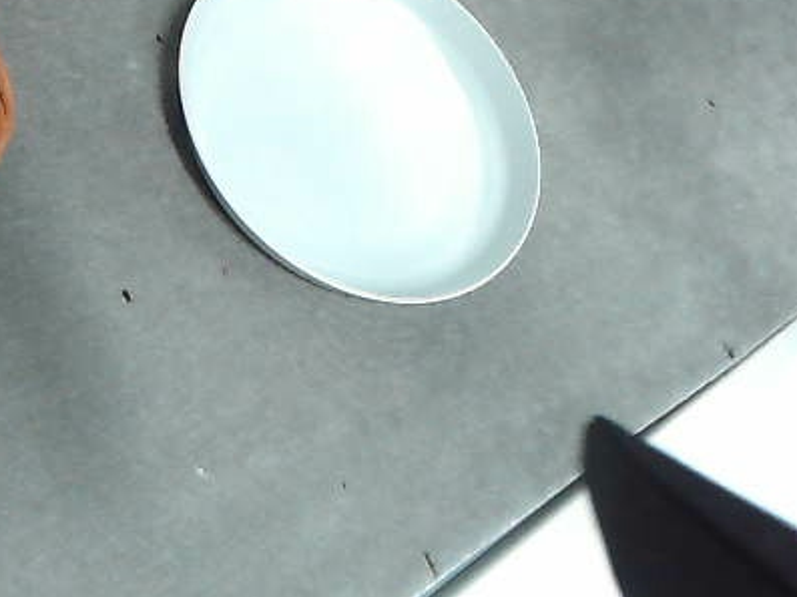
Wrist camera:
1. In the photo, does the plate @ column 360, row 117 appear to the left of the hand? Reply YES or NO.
NO
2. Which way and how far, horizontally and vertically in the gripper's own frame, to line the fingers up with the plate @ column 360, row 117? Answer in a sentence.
The in-plane displacement from the gripper axis to the plate @ column 360, row 117 amounts to 1.5in to the right and 1.2in down.
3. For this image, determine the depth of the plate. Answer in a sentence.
The image puts the plate at a depth of 17.1in.
